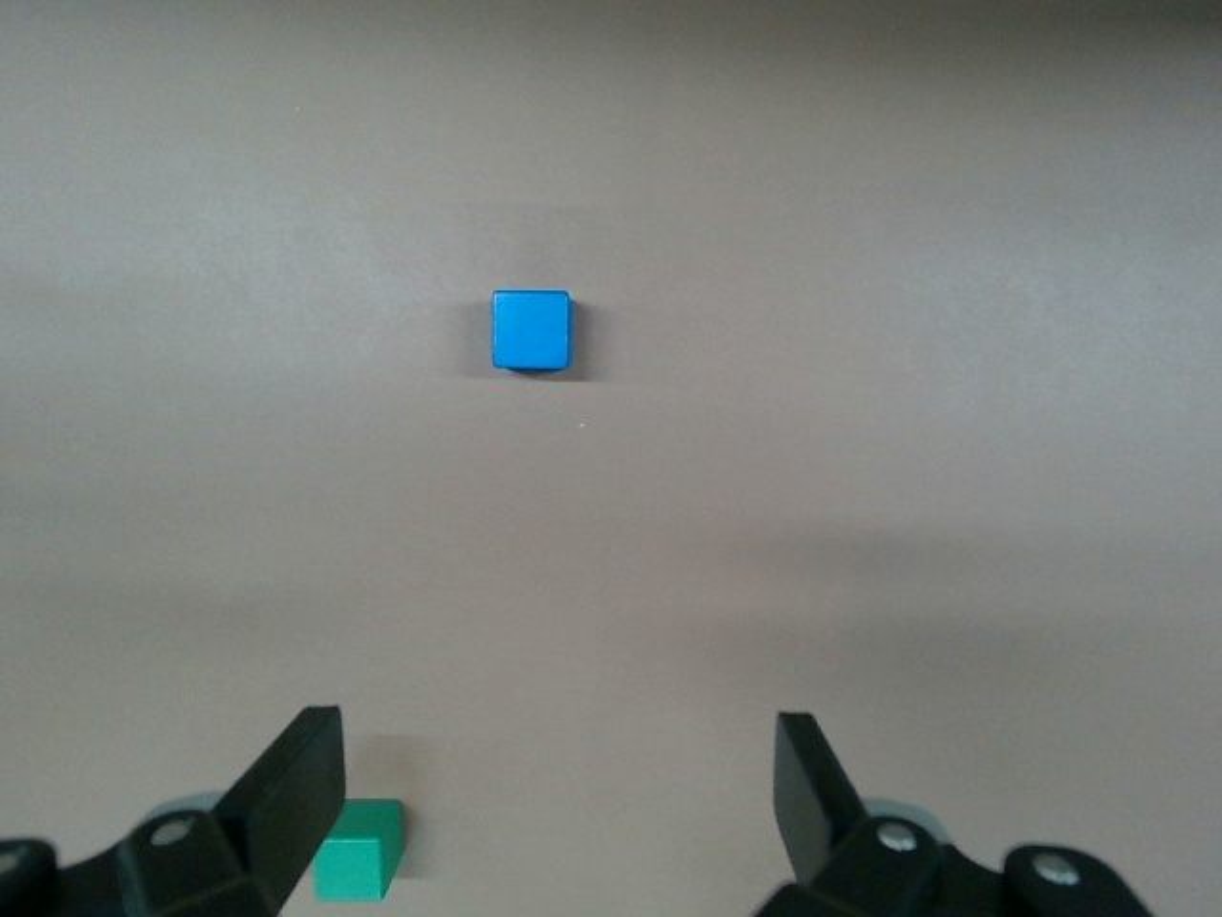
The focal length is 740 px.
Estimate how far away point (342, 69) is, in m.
0.50
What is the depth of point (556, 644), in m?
0.55
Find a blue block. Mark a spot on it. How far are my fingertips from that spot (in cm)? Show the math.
Where the fingertips would meet: pixel (567, 730), depth ≈ 16.4 cm
Blue block: pixel (531, 319), depth ≈ 47.6 cm
Ahead = object depth - fingertip depth = 47.6 - 16.4 = 31.2 cm
Right of the fingertips ≈ -4.3 cm
Down from the fingertips ≈ -15.1 cm
Distance = sqrt(ahead^2 + right^2 + down^2) = sqrt(31.2^2 + (-4.3)^2 + (-15.1)^2) = 34.9 cm
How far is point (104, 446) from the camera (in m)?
0.53
